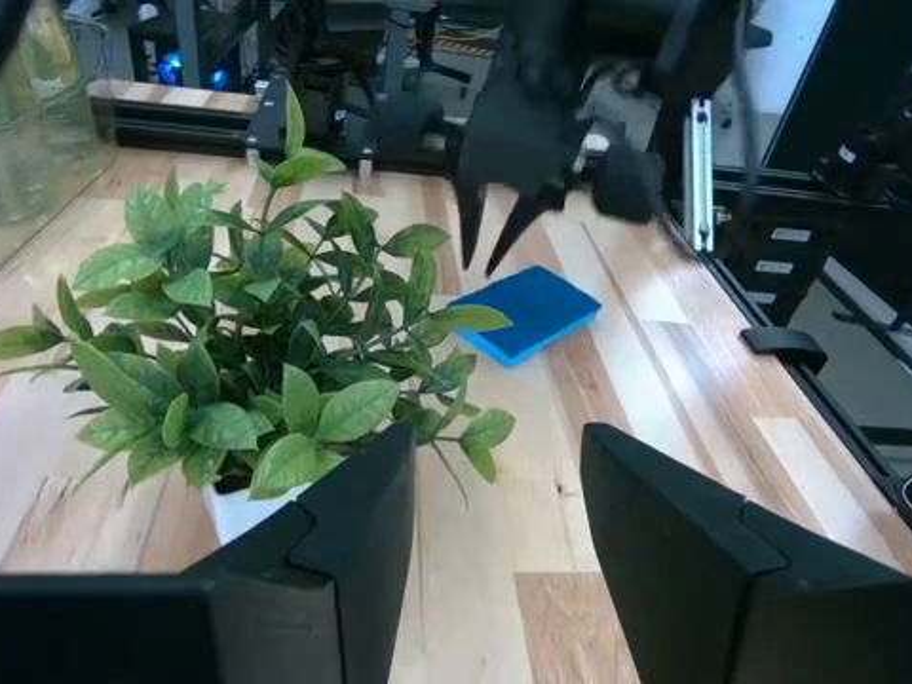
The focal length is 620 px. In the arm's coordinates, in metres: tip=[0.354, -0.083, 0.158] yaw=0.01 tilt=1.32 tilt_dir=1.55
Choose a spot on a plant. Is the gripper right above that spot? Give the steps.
Plant: at (249, 377)
Where the gripper would land: below the picture
Gap right in the picture ≈ -0.070 m
Gap up in the picture ≈ 0.081 m
Picture right, in the arm's axes = (cos(yaw), sin(yaw)) = (cos(0.01), sin(0.01)) = (1.000, 0.010)
Picture up, in the arm's axes = (-sin(yaw), cos(yaw)) = (-0.010, 1.000)
Move = gap right × picture right + gap up × picture up = -0.070 × (1.000, 0.010) + 0.081 × (-0.010, 1.000) = (-0.071, 0.080) m
New position = tip + move = (0.354, -0.083) + (-0.071, 0.080) = (0.283, -0.003) m
Length of the move = √((-0.071)² + 0.080²) = 0.107 m
Lined up (within 0.02 m)? 0.107 ≥ 0.02, so no
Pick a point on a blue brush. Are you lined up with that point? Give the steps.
Blue brush: at (532, 295)
Where the gripper would land: below the picture
Gap right in the picture ≈ 0.066 m
Gap up in the picture ≈ 0.311 m
Picture right, in the arm's axes = (cos(yaw), sin(yaw)) = (cos(0.01), sin(0.01)) = (1.000, 0.010)
Picture up, in the arm's axes = (-sin(yaw), cos(yaw)) = (-0.010, 1.000)
Move = gap right × picture right + gap up × picture up = 0.066 × (1.000, 0.010) + 0.311 × (-0.010, 1.000) = (0.063, 0.312) m
New position = tip + move = (0.354, -0.083) + (0.063, 0.312) = (0.417, 0.229) m
Length of the move = √(0.063² + 0.312²) = 0.318 m
Lined up (within 0.02 m)? 0.318 ≥ 0.02, so no
